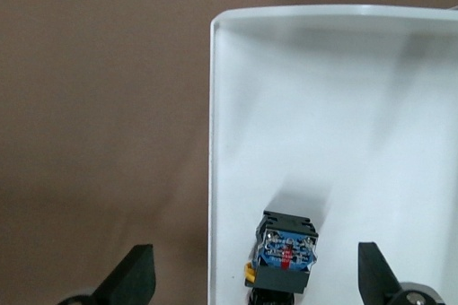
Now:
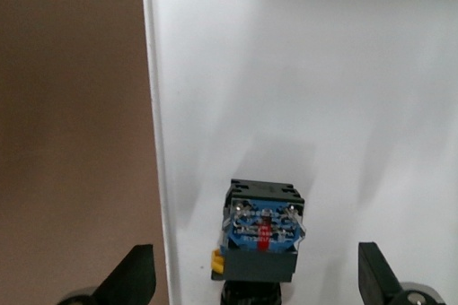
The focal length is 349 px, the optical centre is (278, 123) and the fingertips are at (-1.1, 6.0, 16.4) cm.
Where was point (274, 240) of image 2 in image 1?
[293, 261]
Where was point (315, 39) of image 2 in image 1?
[335, 112]
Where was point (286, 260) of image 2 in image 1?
[300, 277]
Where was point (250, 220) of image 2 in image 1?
[277, 245]
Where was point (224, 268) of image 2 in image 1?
[255, 278]
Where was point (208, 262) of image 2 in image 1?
[242, 272]
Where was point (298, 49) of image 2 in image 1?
[321, 119]
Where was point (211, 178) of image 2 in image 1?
[249, 209]
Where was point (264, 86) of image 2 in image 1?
[294, 144]
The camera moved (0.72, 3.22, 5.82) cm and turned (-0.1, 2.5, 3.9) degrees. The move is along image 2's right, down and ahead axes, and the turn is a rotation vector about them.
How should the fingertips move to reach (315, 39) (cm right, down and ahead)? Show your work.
In image 1: (335, 112)
Lens distortion: small
With the camera's turn undone = (335, 112) rotated by (0.1, -2.5, -3.9) degrees = (319, 108)
Parallax in y = 108 − 39 = 69 px
Pixels from centre = 108 − 123 = -15 px
Depth = (focal length × move down − pixels from centre × move ahead) ÷ parallax = (349 × 3.22 − (-15) × 5.82) ÷ 69 = (1123.78 − (-87.3)) ÷ 69 = 1211.08 ÷ 69 = 17.6 cm
Right of the camera = (x − centre x) × depth ÷ focal length = (315 − 278) × 17.6 ÷ 349 = 1.9 cm
Down from the camera = (y − centre y) × depth ÷ focal length = (39 − 123) × 17.6 ÷ 349 = -4.2 cm
From the fingertips = (right, down, depth) − fingertips = (1.9, -4.2, 17.6) − (-1.1, 6.0, 16.4) = (3.0, -10.2, 1.2) cm
Between the fingers? no
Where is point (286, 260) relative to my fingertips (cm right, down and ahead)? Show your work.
In image 1: (300, 277)
Lens distortion: small
With the camera's turn undone = (300, 277) rotated by (0.1, -2.5, -3.9) degrees = (295, 275)
Parallax in y = 275 − 260 = 15 px
Pixels from centre = 275 − 123 = 152 px
Depth = (focal length × move down − pixels from centre × move ahead) ÷ parallax = (349 × 3.22 − 152 × 5.82) ÷ 15 = (1123.78 − 884.64) ÷ 15 = 239.14 ÷ 15 = 15.9 cm
Right of the camera = (x − centre x) × depth ÷ focal length = (286 − 278) × 15.9 ÷ 349 = 0.4 cm
Down from the camera = (y − centre y) × depth ÷ focal length = (260 − 123) × 15.9 ÷ 349 = 6.2 cm
From the fingertips = (right, down, depth) − fingertips = (0.4, 6.2, 15.9) − (-1.1, 6.0, 16.4) = (1.5, 0.2, -0.5) cm
Between the fingers? yes
